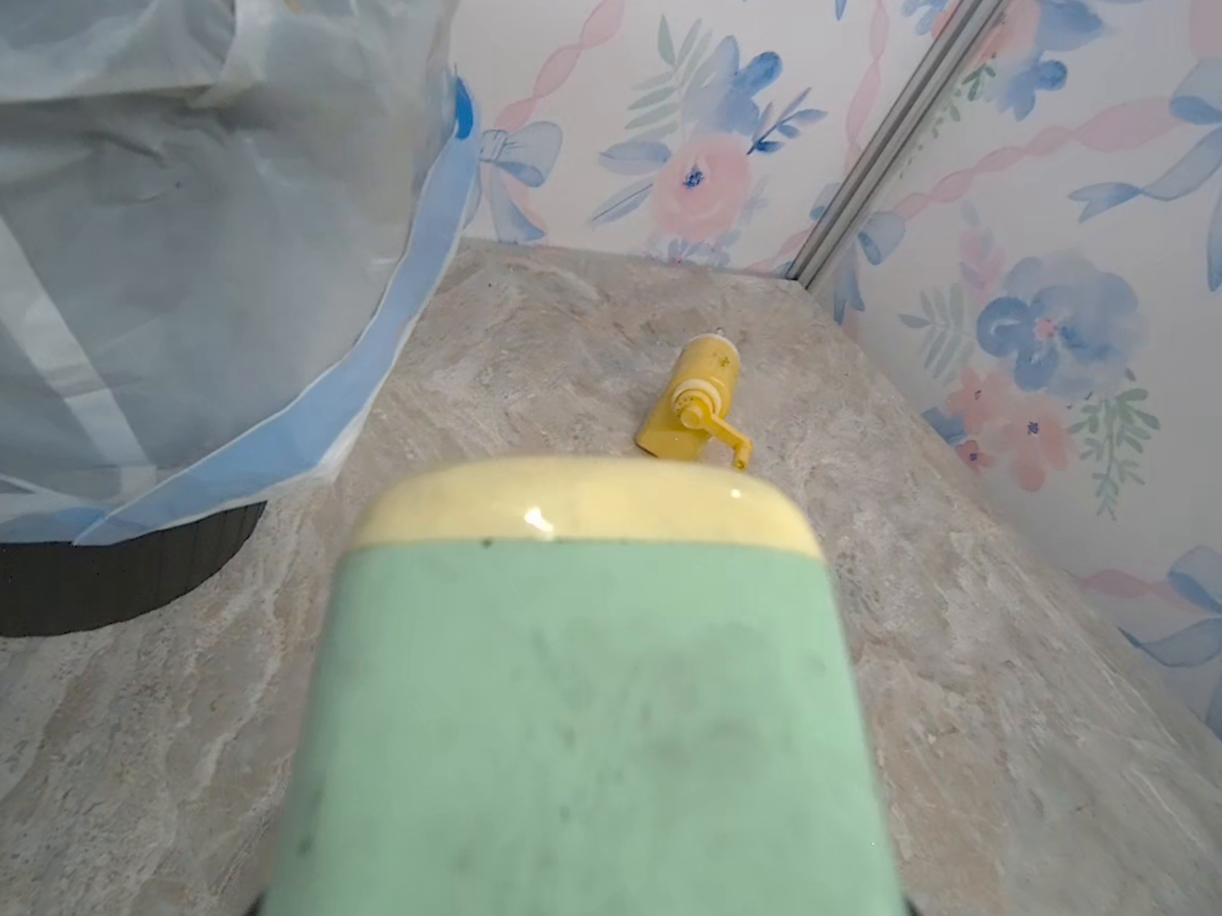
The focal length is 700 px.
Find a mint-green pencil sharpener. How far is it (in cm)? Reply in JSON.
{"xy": [581, 826], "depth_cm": 5.7}
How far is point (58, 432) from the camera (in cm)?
19.6
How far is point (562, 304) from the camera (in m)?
0.64
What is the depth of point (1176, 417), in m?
0.66
